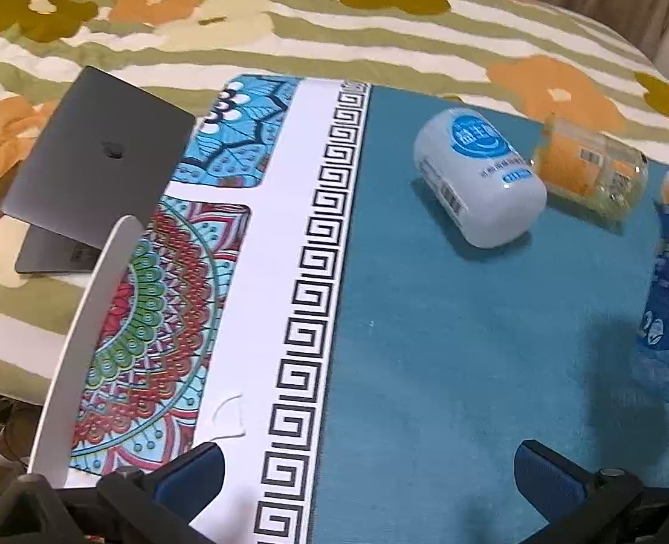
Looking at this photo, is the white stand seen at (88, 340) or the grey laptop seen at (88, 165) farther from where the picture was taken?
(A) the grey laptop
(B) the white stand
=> A
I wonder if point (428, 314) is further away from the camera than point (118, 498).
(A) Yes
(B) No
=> A
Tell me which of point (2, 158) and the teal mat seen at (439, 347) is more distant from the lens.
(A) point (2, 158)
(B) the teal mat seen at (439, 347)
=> A
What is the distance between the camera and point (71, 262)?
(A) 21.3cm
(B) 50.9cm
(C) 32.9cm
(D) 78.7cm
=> B
